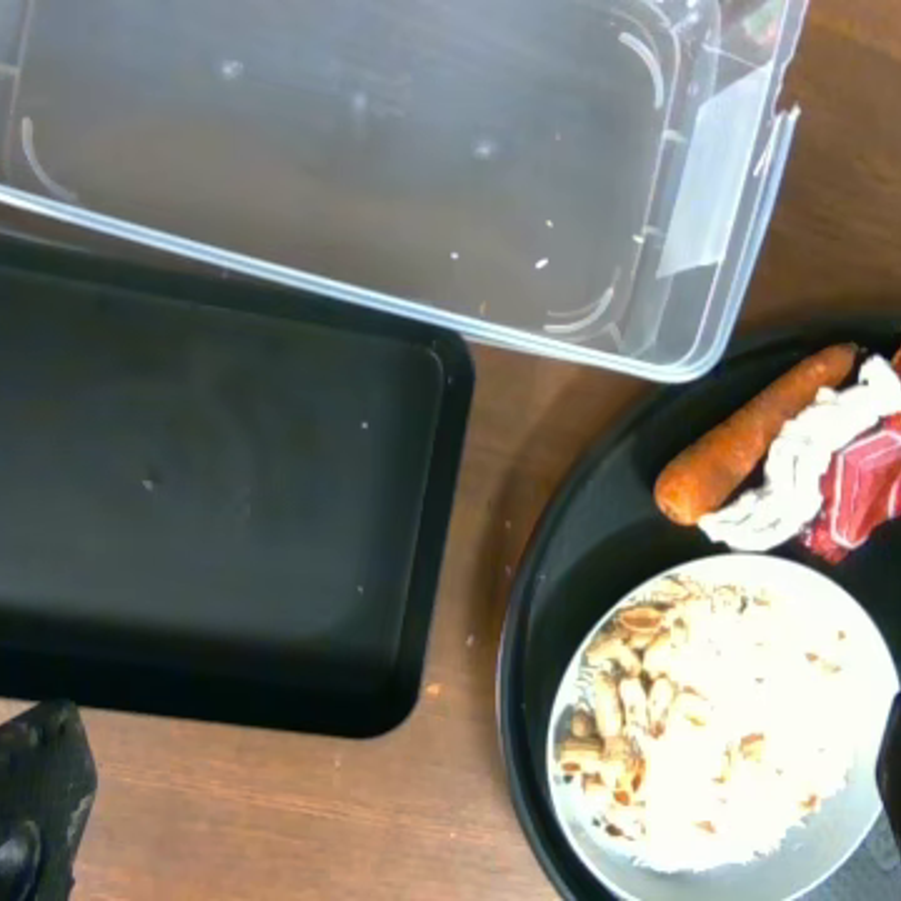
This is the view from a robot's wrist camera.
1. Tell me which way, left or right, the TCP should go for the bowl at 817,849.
Right, as far as I can tell.
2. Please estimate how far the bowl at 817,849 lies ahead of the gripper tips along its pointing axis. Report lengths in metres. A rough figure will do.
The bowl at 817,849 is 0.22 metres ahead.
